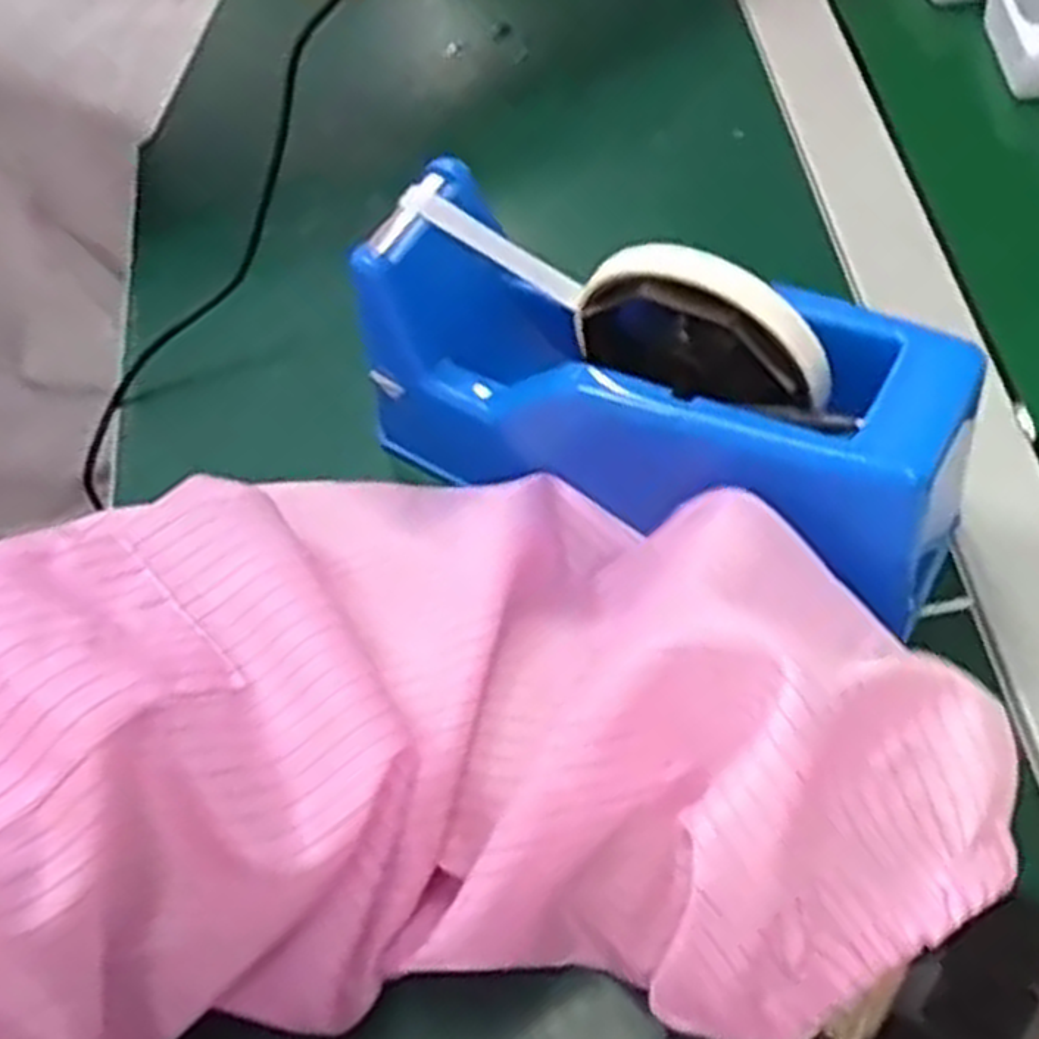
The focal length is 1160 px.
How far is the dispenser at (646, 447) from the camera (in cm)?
36.6
